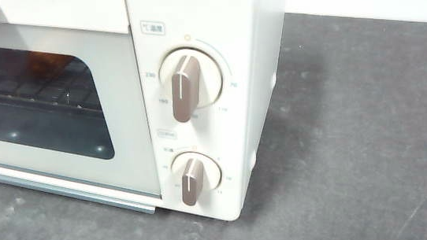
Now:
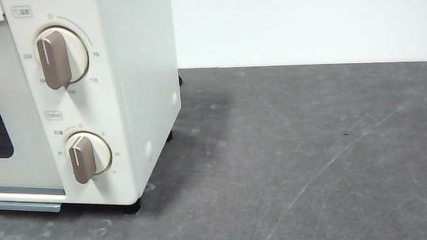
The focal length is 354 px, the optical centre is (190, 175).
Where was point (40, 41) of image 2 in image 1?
[177, 75]
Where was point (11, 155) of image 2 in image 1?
[112, 157]
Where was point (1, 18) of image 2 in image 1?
[126, 30]
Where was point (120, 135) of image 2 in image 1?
[238, 162]
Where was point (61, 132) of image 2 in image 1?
[171, 150]
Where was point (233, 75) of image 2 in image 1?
[325, 28]
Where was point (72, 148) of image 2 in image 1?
[187, 175]
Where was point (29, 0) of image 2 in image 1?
[164, 17]
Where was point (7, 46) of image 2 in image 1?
[127, 60]
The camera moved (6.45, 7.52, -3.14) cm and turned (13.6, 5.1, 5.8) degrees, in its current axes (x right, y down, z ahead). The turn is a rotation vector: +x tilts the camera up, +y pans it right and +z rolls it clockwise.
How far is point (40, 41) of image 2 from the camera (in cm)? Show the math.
Match in image 1: (177, 75)
Lens distortion: small
Corrected for the turn = (177, 75) rotated by (-13.6, -5.1, -5.8) degrees = (141, 164)
Disparity in y = 164 - 41 = 123 px
Pixels from centre = 164 - 175 = -11 px
Depth = (focal length * move down - pixels from centre * move ahead) / disparity = (354 * 7.52 - (-11) * (-3.14)) / 123 = (2662.08 - 34.54) / 123 = 2627.54 / 123 = 21.4 cm
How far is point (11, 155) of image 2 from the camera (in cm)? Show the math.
Match in image 1: (112, 157)
Lens distortion: small
Corrected for the turn = (112, 157) rotated by (-13.6, -5.1, -5.8) degrees = (79, 252)
Disparity in y = 252 - 155 = 97 px
Pixels from centre = 252 - 175 = 77 px
Depth = (focal length * move down - pixels from centre * move ahead) / disparity = (354 * 7.52 - 77 * (-3.14)) / 97 = (2662.08 - (-241.78)) / 97 = 2903.86 / 97 = 29.9 cm
